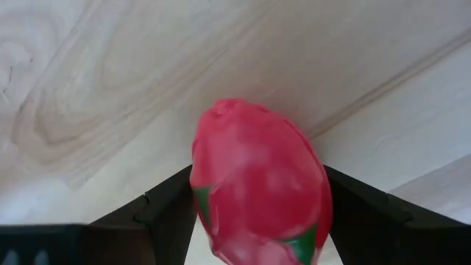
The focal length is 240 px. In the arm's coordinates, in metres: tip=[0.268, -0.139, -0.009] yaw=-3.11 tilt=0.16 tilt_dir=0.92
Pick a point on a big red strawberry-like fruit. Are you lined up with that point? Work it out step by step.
Big red strawberry-like fruit: at (257, 183)
Going straight down, the gripper lands at: (259, 176)
Error right in the picture ≈ 0.000 m
Error up in the picture ≈ 0.022 m (measured parallel to the ground, though from here the point appears below the landing spot)
Picture right, in the arm's axes = (cos(yaw), sin(yaw)) = (cos(-3.11), sin(-3.11)) = (-1.000, -0.032)
Picture up, in the arm's axes = (-sin(yaw), cos(yaw)) = (0.032, -1.000)
Move = error right * picture right + error up * picture up = 0.000 * (-1.000, -0.032) + 0.022 * (0.032, -1.000) = (0.001, -0.022) m
Goal = tip + move = (0.268, -0.139) + (0.001, -0.022) = (0.269, -0.161) m
Distance to move = sqrt(0.001^2 + (-0.022)^2) = 0.022 m
Lined up (within 0.02 m)? 0.022 >= 0.02, so no
